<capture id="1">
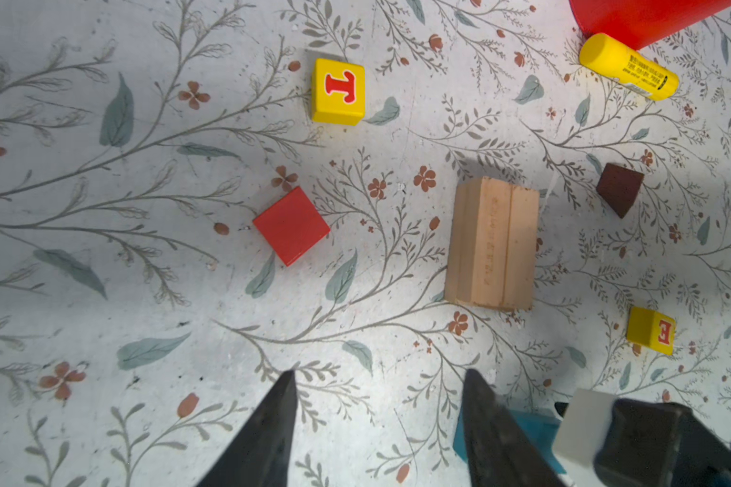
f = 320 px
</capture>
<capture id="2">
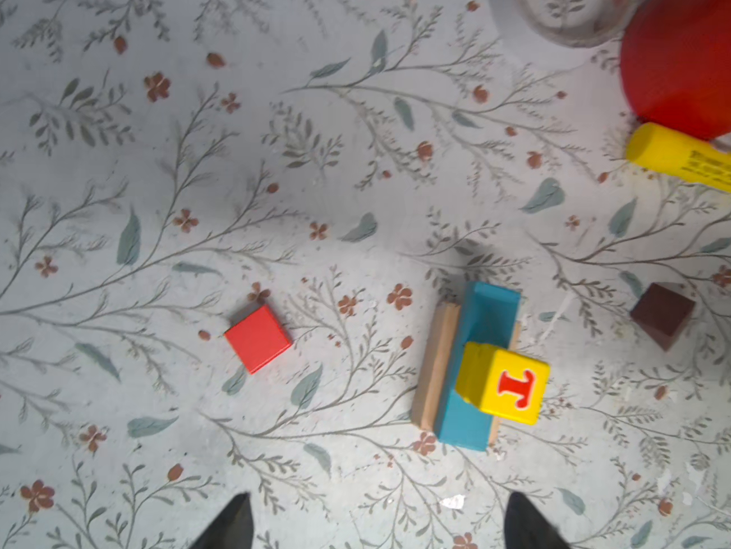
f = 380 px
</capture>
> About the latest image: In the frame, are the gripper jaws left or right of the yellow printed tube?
left
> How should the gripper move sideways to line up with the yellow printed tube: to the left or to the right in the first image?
right
